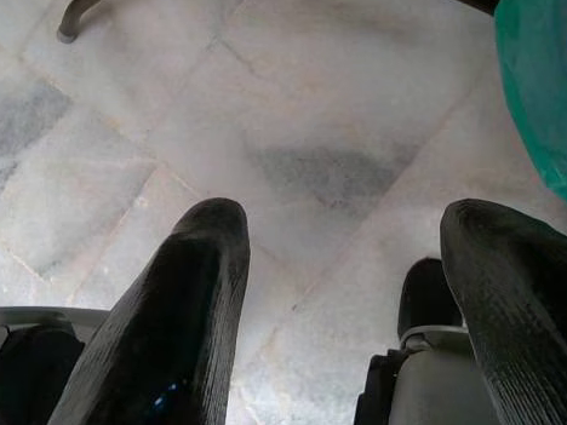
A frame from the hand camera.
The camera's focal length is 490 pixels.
Q: Let me know whether point (66, 36) is farther from the camera than 10 in. Return a boolean.
A: True
Q: What's the z-distance of the tiled floor located at (287, 102) from the camera?
A: 25.6 in
Q: Is the separation between point (291, 235) and the camera under 10 in? Return a boolean.
A: False
